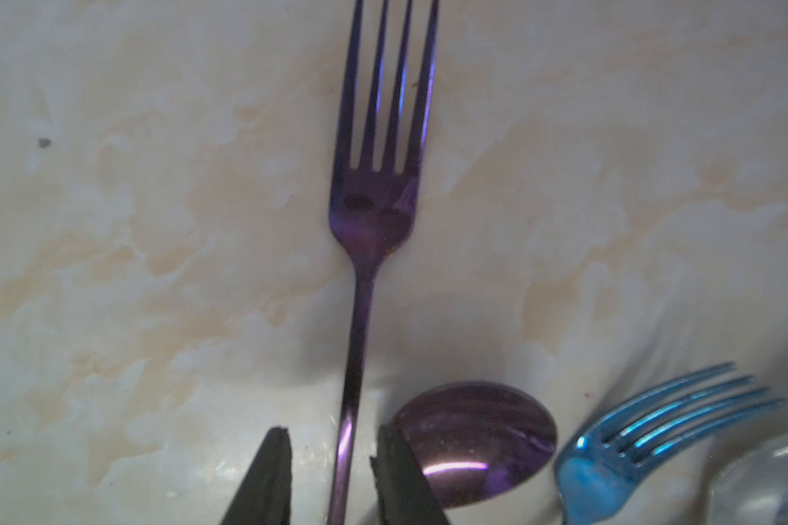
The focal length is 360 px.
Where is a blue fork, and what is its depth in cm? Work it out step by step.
Pixel: (641, 439)
Opposite edges: (560, 496), (744, 374)
Size in pixels = √((744 − 560)² + (496 − 374)²) = 221 px
Real size ≈ 6.2 cm
Depth = focal length × real size ÷ size in pixels = 360 × 6.2 ÷ 221 = 10.1 cm
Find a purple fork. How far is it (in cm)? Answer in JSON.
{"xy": [381, 197], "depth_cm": 10.0}
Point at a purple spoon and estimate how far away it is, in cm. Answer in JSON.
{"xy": [472, 445], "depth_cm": 9.6}
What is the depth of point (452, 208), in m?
0.102
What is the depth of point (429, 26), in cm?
9.7
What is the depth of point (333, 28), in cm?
9.8
